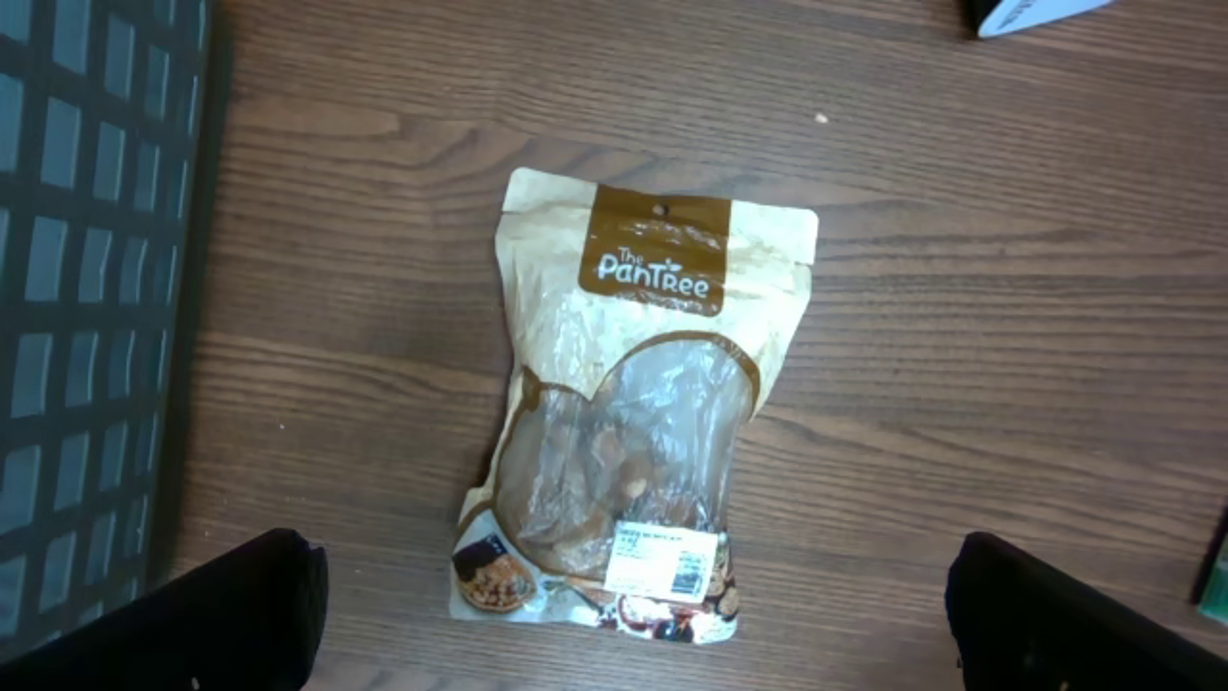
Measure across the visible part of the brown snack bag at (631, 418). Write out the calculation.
Actual size ~ 21.6 cm
Opposite edges: (604, 625), (662, 195)
Apparent size = sqrt((662 - 604)**2 + (625 - 195)**2) = 434 px
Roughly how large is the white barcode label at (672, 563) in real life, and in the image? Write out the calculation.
Actual size ~ 4.8 cm
Opposite edges: (612, 555), (711, 569)
Apparent size = sqrt((711 - 612)**2 + (569 - 555)**2) = 100 px
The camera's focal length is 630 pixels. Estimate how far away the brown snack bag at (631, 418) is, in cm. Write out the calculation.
Distance = focal length * actual size / apparent size = 630 * 21.6 / 434 = 31.4 cm
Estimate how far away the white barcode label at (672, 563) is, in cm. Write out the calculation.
Distance = focal length * actual size / apparent size = 630 * 4.8 / 100 = 30.2 cm
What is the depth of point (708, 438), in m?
0.300
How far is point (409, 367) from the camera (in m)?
0.321
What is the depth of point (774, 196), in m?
0.332
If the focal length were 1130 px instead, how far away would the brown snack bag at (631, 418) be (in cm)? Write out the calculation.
Distance = focal length * actual size / apparent size = 1130 * 21.6 / 434 = 56.2 cm
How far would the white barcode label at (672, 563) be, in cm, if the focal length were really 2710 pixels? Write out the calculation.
Distance = focal length * actual size / apparent size = 2710 * 4.8 / 100 = 130.1 cm
